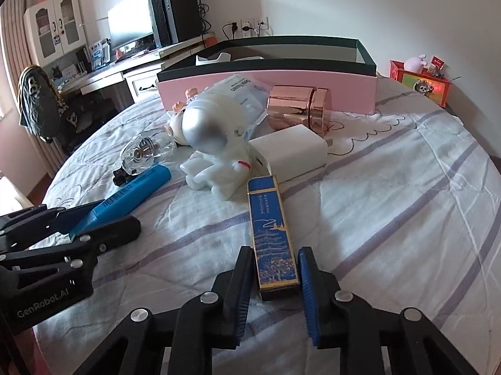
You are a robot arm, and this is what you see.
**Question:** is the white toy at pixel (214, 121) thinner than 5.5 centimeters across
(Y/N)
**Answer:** Y

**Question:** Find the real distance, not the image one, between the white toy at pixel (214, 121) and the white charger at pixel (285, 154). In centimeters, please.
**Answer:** 5.5 centimeters

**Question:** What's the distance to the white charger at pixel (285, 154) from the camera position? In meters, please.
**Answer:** 0.160 meters

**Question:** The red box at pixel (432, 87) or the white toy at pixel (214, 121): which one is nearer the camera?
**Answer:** the white toy

